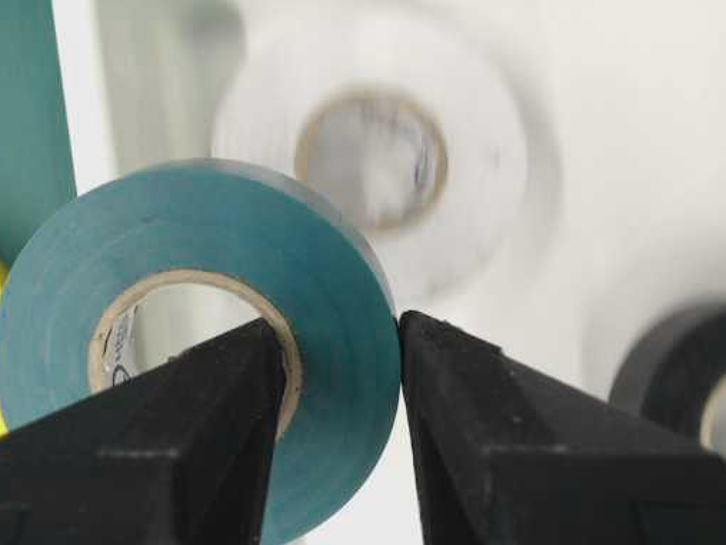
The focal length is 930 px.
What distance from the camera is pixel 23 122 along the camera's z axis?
231 millimetres

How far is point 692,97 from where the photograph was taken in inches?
9.92

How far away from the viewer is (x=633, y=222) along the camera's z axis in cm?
25.0

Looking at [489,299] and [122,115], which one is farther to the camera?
[489,299]

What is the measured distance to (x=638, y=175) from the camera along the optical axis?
0.250m

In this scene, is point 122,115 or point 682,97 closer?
point 122,115

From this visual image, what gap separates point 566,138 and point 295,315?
134 millimetres

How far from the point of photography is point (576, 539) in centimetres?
7.8

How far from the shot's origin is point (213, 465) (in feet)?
0.331

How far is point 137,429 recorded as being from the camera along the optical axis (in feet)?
0.311

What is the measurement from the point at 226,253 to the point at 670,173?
0.157 m

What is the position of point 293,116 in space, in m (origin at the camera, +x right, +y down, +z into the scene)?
(-0.016, -0.037, 0.220)

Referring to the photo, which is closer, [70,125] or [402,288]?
[70,125]

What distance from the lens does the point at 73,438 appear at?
92 mm

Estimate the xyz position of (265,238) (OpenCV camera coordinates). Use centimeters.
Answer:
(-1.4, -0.5, 13.5)

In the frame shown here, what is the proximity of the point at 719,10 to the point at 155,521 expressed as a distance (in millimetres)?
226

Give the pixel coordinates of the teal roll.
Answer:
(196, 338)

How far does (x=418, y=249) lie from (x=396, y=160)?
0.023m
